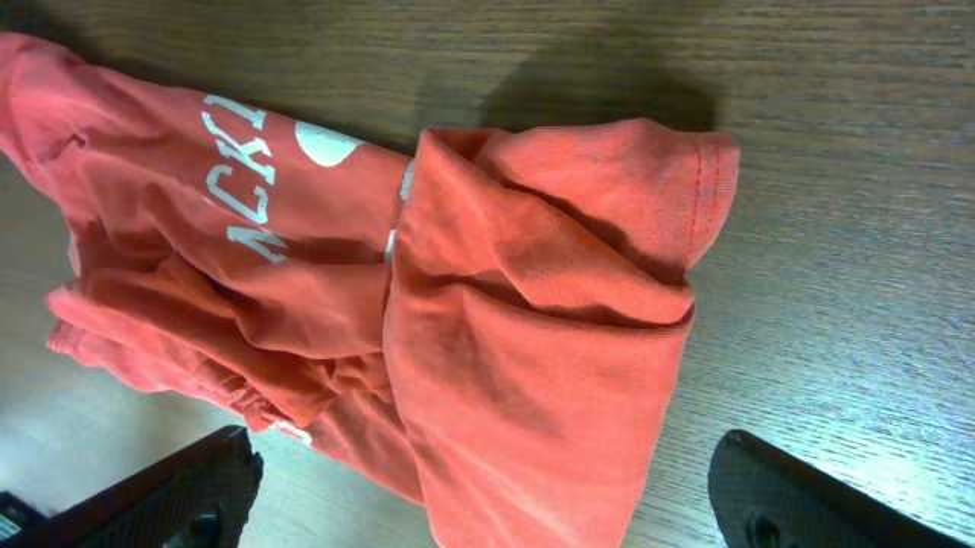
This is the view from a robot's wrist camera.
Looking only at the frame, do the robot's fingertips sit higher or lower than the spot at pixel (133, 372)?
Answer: lower
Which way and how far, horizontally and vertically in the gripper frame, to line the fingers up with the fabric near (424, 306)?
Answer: 2.3 cm left, then 2.0 cm down
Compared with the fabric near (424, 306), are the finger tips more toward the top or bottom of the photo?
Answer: bottom
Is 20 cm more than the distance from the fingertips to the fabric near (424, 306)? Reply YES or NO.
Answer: YES
